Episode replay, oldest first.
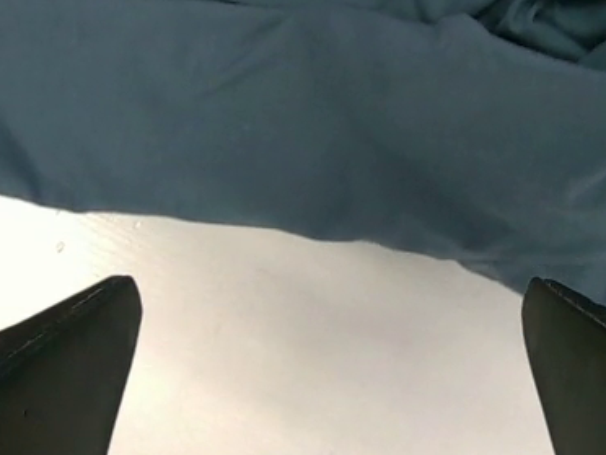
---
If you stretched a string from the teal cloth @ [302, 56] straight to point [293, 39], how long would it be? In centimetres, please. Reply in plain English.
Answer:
The real-world distance between the teal cloth @ [302, 56] and point [293, 39] is approximately 0.7 centimetres.
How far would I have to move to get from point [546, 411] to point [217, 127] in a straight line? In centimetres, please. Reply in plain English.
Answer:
The distance of point [546, 411] from point [217, 127] is about 18.2 centimetres.
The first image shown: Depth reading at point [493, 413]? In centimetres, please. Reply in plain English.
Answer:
Point [493, 413] is at a depth of 34.4 centimetres.
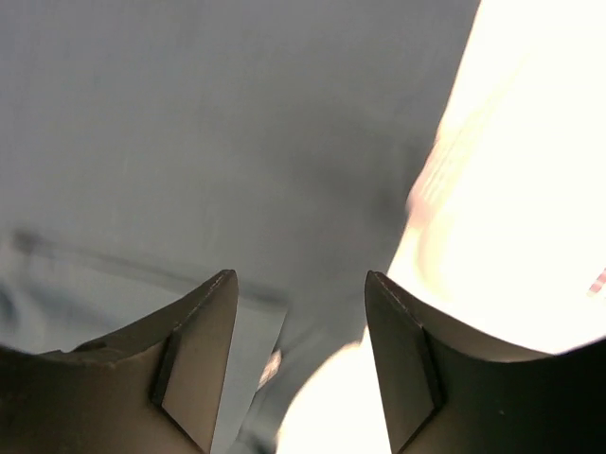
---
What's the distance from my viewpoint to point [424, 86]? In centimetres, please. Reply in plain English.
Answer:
Point [424, 86] has a depth from the camera of 25.8 centimetres.
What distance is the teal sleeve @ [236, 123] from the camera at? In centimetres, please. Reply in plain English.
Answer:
The estimated depth of the teal sleeve @ [236, 123] from the camera is 24.3 centimetres.
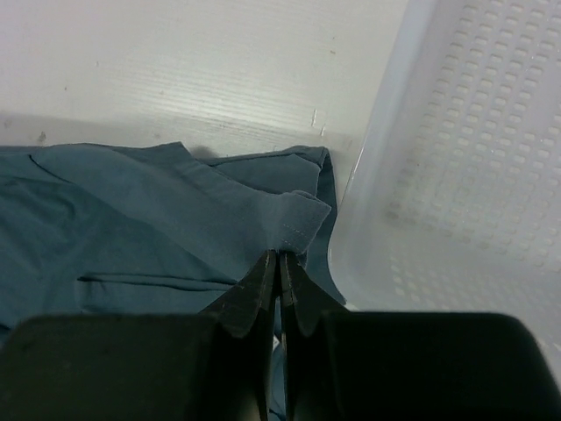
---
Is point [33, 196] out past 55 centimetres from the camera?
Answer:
no
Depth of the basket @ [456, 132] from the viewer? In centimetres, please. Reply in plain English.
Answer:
The basket @ [456, 132] lies at roughly 28.2 centimetres from the camera.
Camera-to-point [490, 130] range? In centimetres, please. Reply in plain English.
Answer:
Point [490, 130] has a depth from the camera of 27.9 centimetres.
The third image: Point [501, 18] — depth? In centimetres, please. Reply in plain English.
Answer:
In camera coordinates, point [501, 18] has a depth of 26.4 centimetres.
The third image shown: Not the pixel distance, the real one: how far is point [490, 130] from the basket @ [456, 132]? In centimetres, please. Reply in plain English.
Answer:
The segment joining point [490, 130] and the basket @ [456, 132] has a length of 2.7 centimetres.
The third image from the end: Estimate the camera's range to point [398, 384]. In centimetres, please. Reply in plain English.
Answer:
The camera depth at point [398, 384] is 33.1 centimetres.
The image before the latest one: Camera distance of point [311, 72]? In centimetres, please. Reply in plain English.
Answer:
The camera's distance to point [311, 72] comes out to 24.3 centimetres.
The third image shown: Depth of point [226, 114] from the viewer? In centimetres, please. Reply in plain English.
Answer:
From the look of it, point [226, 114] is 30.3 centimetres from the camera.
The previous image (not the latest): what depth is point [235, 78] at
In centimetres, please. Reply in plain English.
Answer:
Point [235, 78] lies at roughly 23.5 centimetres from the camera.
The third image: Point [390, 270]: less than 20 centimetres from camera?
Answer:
no
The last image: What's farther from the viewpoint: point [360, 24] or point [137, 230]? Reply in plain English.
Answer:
In terms of distance to the camera, between point [360, 24] and point [137, 230] the larger belongs to point [137, 230].
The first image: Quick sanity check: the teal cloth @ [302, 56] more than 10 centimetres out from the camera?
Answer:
yes
